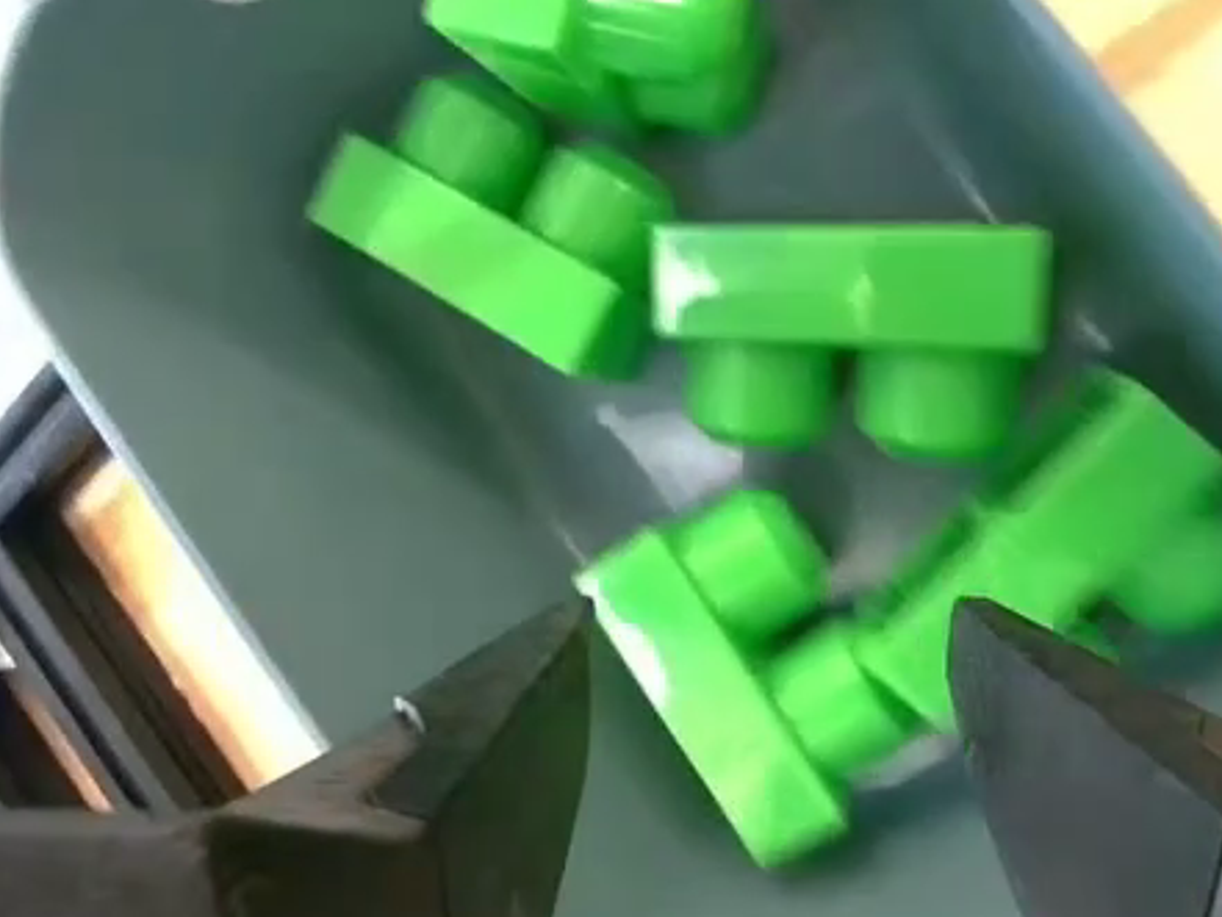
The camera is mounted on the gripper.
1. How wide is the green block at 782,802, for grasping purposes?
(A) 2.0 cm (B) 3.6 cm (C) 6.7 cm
(A)
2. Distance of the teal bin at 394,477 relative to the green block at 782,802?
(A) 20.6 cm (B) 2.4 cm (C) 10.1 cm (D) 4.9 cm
(C)
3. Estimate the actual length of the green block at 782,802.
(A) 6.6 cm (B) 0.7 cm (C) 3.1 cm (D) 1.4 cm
(A)
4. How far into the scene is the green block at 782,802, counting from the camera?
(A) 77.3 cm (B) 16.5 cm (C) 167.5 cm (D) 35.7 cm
(B)
